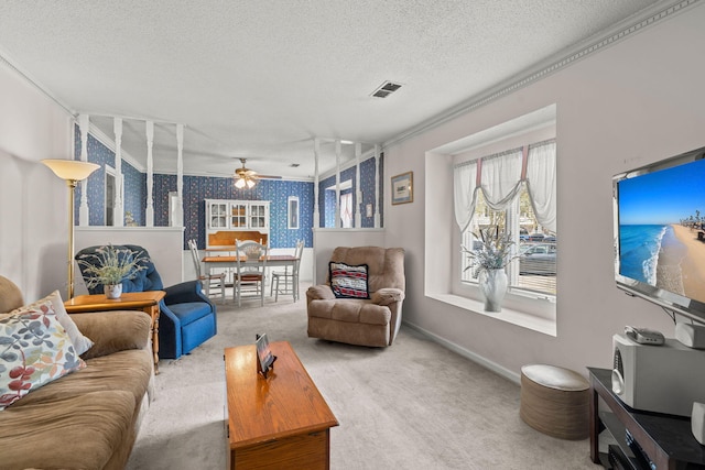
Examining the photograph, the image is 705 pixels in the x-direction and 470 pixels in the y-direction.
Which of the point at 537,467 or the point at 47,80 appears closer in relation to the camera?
the point at 537,467

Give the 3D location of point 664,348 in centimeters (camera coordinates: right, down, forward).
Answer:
(131, 48, 142)

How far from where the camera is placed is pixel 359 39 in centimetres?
230

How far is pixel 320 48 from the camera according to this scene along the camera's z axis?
95.7 inches

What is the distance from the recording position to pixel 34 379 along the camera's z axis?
1.58 metres

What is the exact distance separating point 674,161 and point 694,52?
0.83m

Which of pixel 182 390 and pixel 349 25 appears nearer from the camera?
pixel 349 25

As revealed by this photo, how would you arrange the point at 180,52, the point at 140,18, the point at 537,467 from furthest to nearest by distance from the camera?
the point at 180,52
the point at 140,18
the point at 537,467

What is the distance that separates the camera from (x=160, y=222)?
7.50m

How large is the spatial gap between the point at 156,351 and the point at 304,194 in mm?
6162

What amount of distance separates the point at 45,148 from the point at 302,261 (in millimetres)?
5496

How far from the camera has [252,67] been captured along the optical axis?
2715mm

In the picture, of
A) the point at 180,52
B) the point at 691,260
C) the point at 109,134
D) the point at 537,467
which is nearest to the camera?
the point at 691,260

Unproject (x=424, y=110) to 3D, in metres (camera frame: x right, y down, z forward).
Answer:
(0.78, -1.34, 3.66)

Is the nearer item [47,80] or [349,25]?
[349,25]

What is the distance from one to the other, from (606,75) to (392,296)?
96.1 inches

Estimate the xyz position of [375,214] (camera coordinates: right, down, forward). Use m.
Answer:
(0.35, -0.32, 5.20)

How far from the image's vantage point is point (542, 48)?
239 cm

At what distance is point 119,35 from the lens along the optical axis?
7.48 ft

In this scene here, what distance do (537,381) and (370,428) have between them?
3.49 ft

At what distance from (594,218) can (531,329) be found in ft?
3.14

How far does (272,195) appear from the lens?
27.4 ft

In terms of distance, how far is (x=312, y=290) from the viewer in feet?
12.2
